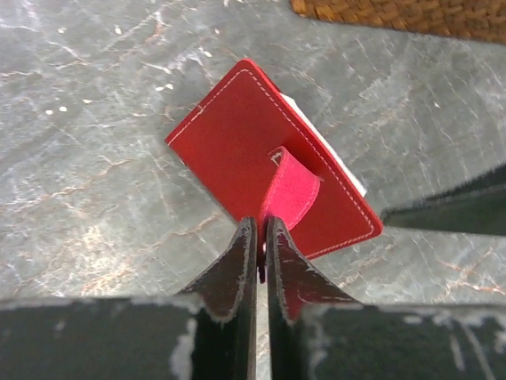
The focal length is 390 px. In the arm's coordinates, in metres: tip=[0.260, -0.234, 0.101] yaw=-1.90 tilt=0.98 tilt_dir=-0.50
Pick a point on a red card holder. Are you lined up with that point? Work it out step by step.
Red card holder: pixel (229, 138)
Going straight down, the gripper lands at: (229, 220)
Gap right in the picture: about -0.006 m
Gap up in the picture: about 0.042 m
Picture right, in the arm's axes = (cos(yaw), sin(yaw)) = (cos(-1.90), sin(-1.90)) = (-0.323, -0.946)
Picture up, in the arm's axes = (-sin(yaw), cos(yaw)) = (0.946, -0.323)
Move = gap right * picture right + gap up * picture up = -0.006 * (-0.323, -0.946) + 0.042 * (0.946, -0.323) = (0.042, -0.008) m
Goal = tip + move = (0.260, -0.234) + (0.042, -0.008) = (0.302, -0.242) m
Length of the move = sqrt(0.042^2 + (-0.008)^2) = 0.043 m
Lined up (within 0.02 m)? 0.043 >= 0.02, so no
